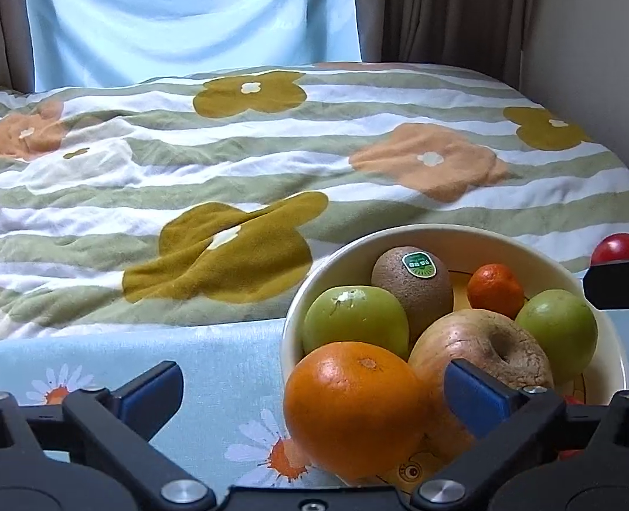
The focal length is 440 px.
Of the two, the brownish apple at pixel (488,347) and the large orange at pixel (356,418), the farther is the brownish apple.
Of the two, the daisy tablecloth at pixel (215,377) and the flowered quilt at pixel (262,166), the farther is the flowered quilt.
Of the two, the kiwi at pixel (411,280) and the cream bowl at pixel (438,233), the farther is the cream bowl.
